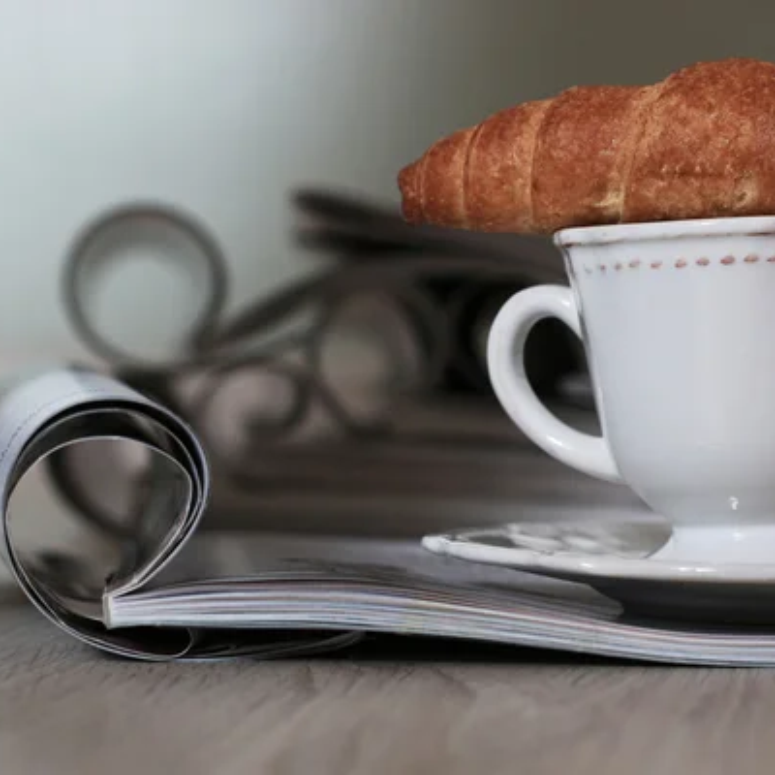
Is the cup handle small enough across to fit a 12 mm opening? Answer: no
